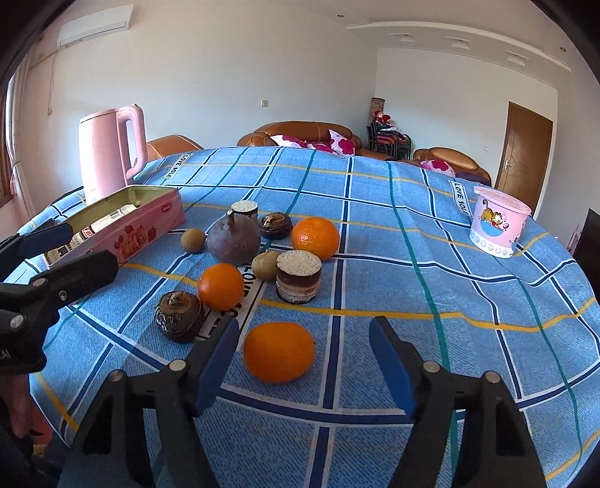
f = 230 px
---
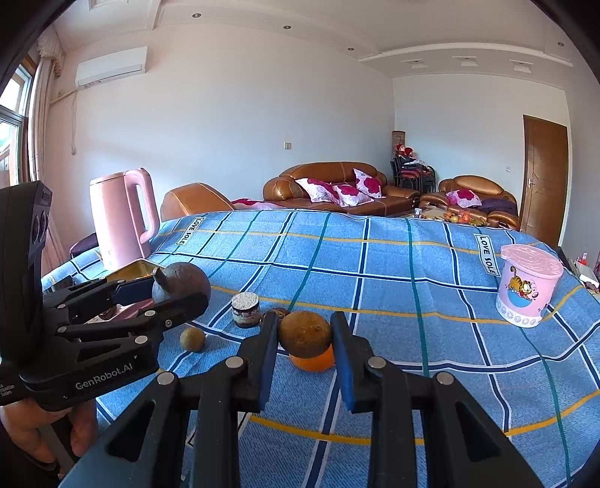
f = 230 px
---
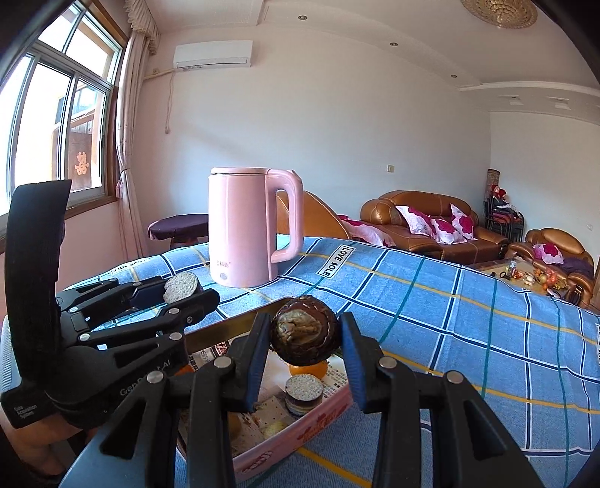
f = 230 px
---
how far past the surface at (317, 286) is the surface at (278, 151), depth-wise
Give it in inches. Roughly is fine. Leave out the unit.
68

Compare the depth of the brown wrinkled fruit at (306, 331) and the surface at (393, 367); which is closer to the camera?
surface at (393, 367)

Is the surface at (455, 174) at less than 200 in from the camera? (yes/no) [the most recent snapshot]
yes

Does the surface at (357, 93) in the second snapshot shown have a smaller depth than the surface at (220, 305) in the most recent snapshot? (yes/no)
no

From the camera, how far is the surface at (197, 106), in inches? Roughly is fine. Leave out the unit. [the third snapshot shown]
68

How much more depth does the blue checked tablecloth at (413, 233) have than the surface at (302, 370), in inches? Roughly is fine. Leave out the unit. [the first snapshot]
6

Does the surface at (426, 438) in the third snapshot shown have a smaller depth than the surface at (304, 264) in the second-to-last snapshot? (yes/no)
yes

